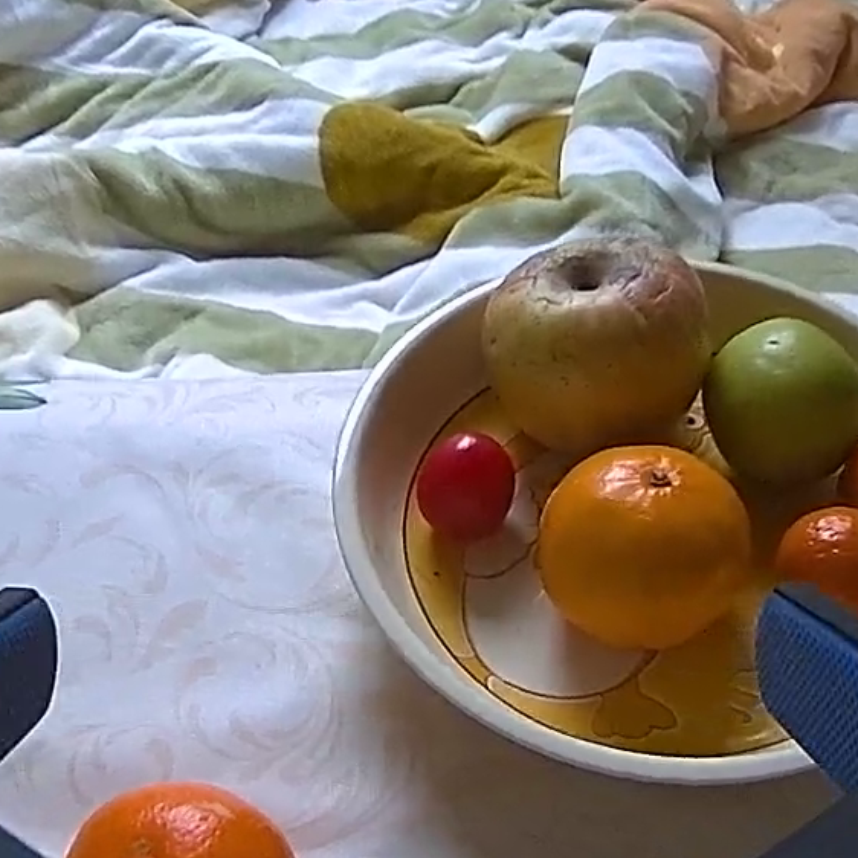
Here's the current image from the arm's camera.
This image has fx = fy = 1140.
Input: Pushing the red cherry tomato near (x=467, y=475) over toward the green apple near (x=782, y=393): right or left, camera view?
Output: Right
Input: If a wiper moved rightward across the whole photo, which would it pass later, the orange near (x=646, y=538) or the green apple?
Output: The green apple
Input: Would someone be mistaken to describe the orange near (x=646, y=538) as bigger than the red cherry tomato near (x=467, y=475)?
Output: No
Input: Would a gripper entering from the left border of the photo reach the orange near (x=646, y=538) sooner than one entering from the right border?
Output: No
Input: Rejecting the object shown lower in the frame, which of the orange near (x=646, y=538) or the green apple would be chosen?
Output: The green apple
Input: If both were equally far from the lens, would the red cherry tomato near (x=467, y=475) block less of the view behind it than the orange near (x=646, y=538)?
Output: Yes
